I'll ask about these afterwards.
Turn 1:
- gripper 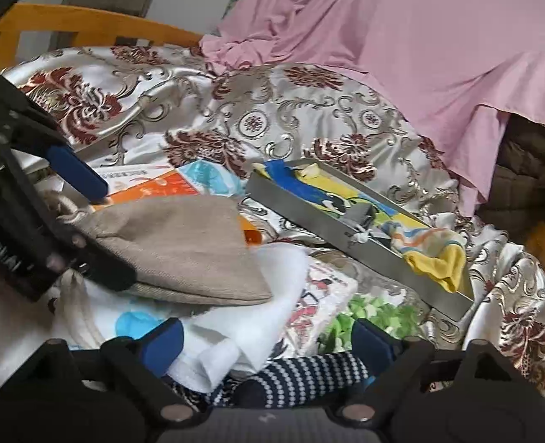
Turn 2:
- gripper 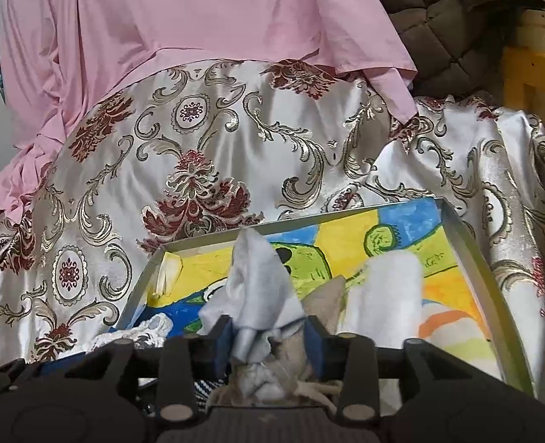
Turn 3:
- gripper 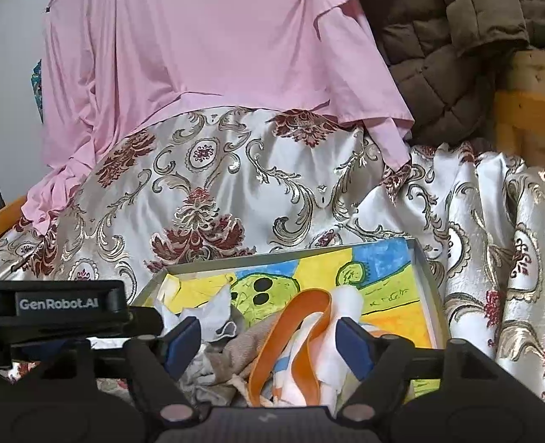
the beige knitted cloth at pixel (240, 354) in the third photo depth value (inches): 7.7
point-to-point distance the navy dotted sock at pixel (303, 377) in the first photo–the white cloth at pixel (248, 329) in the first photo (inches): 1.5
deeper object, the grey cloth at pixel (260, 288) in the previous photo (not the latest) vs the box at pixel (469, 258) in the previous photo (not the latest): box
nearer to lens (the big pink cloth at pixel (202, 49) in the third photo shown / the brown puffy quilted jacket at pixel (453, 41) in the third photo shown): brown puffy quilted jacket
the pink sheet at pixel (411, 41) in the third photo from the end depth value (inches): 35.8
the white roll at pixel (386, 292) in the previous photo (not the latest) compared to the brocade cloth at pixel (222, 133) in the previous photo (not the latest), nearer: white roll
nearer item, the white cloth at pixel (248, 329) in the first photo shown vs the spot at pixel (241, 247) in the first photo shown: white cloth at pixel (248, 329) in the first photo shown
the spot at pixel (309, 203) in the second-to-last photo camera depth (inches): 15.2
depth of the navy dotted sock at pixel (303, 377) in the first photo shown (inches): 5.8
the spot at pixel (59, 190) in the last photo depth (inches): 27.0
